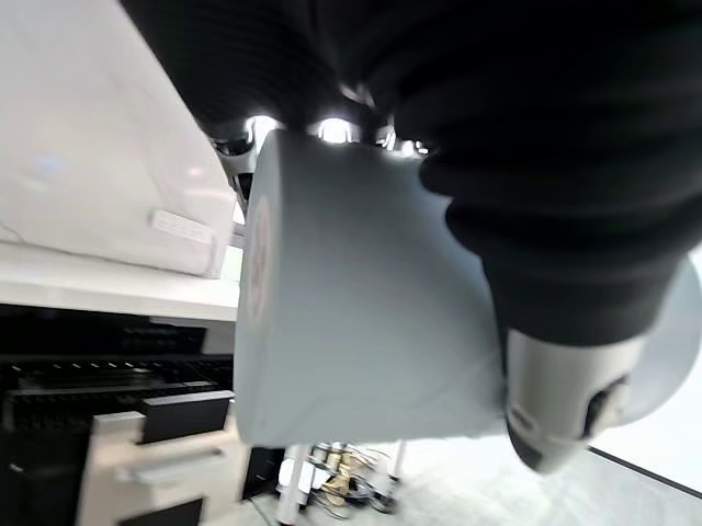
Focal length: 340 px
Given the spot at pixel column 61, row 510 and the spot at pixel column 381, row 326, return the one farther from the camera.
spot at pixel column 61, row 510
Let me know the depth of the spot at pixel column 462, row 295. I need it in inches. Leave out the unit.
3.3
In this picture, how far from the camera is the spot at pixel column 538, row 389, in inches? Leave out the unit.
2.9
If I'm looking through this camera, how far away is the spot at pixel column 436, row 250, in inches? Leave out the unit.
3.3
